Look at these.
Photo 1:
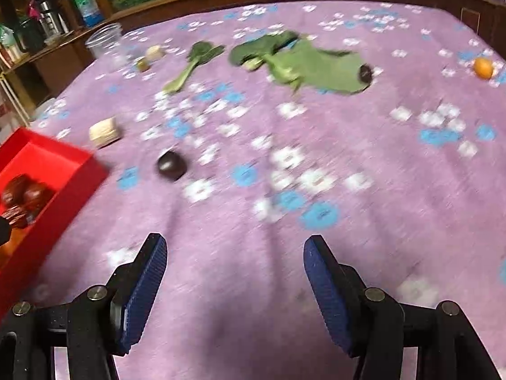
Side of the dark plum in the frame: left.
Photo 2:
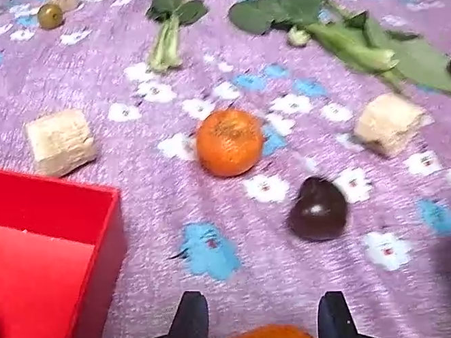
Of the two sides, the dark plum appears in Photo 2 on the right.
